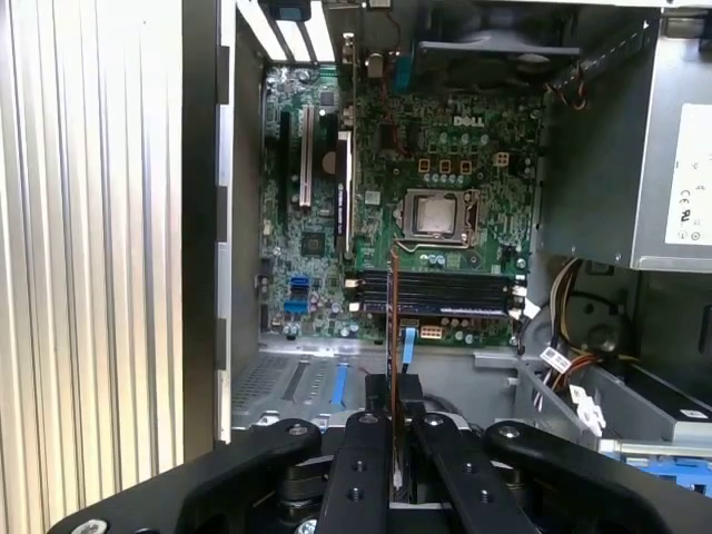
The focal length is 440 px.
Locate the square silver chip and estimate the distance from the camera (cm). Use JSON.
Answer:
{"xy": [434, 214], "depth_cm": 39.1}

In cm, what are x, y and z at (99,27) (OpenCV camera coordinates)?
(-23.5, -22.3, 39.6)

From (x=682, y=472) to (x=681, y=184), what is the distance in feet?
0.562

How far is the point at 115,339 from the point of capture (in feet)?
1.415

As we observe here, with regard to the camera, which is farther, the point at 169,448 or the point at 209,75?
the point at 169,448

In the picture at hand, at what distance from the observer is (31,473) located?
45.3cm

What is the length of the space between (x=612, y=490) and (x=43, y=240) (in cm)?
49.4

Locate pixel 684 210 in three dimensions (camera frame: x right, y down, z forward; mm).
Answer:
(189, -35, 251)

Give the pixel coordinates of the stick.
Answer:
(394, 323)

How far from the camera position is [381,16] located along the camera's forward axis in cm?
26.8

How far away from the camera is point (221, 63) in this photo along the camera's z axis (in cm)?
23.9

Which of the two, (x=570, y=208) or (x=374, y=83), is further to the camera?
(x=374, y=83)

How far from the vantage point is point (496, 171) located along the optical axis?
0.390m

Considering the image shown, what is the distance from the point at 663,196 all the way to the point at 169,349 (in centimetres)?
42.3

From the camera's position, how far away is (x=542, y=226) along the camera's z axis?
39.6 cm

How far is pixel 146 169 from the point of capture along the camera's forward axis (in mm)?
410

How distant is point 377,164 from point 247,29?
148 mm

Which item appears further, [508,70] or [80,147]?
[80,147]

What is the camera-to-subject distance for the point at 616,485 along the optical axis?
0.272ft
